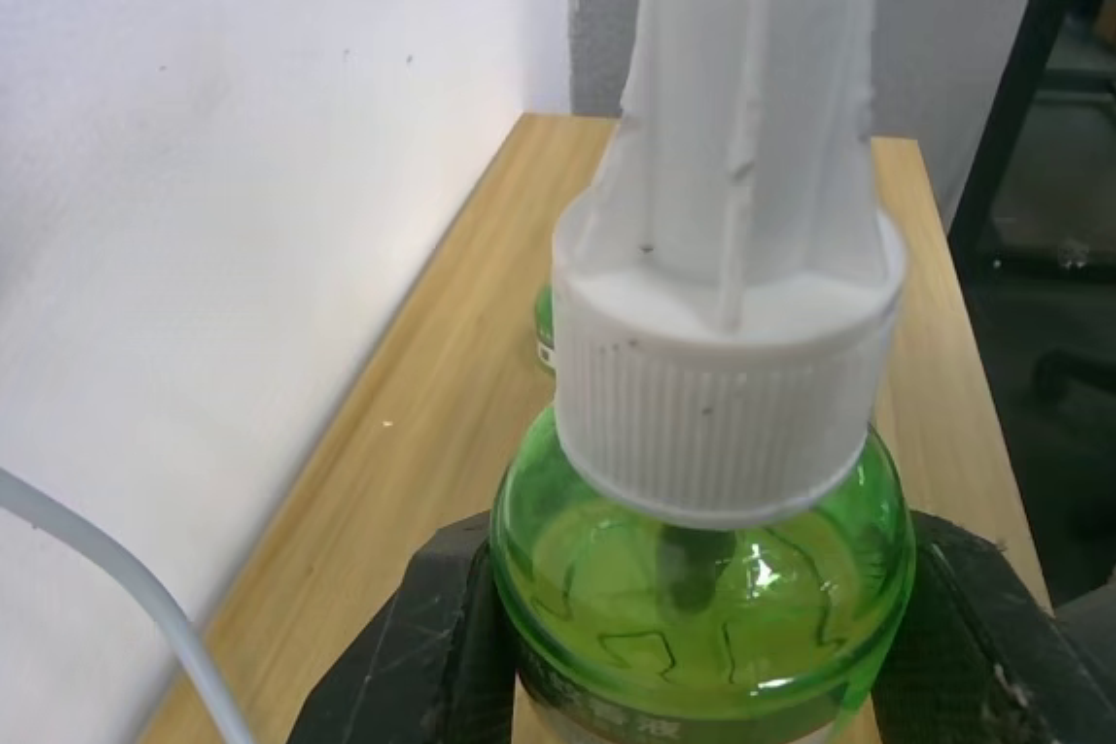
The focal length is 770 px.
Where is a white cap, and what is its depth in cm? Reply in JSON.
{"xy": [798, 261], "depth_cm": 5.5}
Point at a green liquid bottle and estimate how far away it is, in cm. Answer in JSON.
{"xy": [697, 661], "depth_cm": 6.5}
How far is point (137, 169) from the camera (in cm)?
22.3
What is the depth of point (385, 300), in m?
0.388
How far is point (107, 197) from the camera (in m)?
0.214
